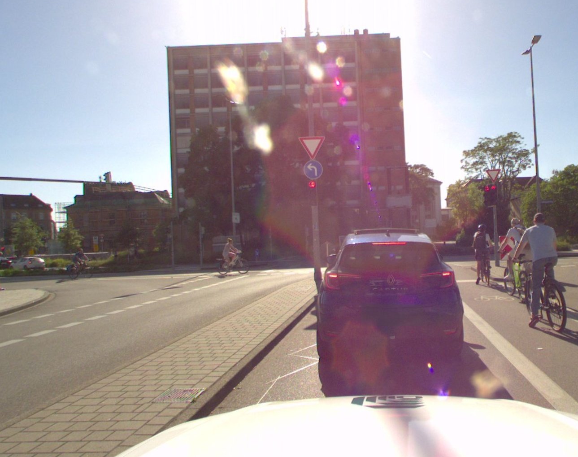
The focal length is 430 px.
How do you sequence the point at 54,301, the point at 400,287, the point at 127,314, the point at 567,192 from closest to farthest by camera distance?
the point at 400,287 → the point at 127,314 → the point at 54,301 → the point at 567,192

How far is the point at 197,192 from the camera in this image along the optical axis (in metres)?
54.7

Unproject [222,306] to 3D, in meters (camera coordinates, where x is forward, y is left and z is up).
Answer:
(10.35, 1.38, -1.73)

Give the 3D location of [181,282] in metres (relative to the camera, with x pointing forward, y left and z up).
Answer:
(18.88, 4.10, -2.16)

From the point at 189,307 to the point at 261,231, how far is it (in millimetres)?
45249

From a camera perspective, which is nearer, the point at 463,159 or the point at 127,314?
the point at 127,314

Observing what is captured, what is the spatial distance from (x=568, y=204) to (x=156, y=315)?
39839mm

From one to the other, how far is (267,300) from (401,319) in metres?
5.21

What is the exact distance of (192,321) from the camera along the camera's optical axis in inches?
337

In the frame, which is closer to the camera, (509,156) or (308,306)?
(308,306)

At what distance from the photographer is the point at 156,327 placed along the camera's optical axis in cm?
834

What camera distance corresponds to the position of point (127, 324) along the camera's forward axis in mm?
9023

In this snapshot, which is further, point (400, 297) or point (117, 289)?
point (117, 289)

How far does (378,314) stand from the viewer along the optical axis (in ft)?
15.8

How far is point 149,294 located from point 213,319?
761 centimetres

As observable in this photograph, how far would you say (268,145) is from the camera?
2074 inches

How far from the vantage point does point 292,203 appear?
54.4 metres

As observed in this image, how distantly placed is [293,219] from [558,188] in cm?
2915

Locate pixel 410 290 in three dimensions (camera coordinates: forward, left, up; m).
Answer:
(4.78, -1.39, -0.70)

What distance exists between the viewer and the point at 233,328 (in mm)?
6888

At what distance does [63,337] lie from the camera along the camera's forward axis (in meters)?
8.42

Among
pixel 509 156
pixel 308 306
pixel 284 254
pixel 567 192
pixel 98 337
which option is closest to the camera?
pixel 98 337

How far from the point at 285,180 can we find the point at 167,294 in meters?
38.3
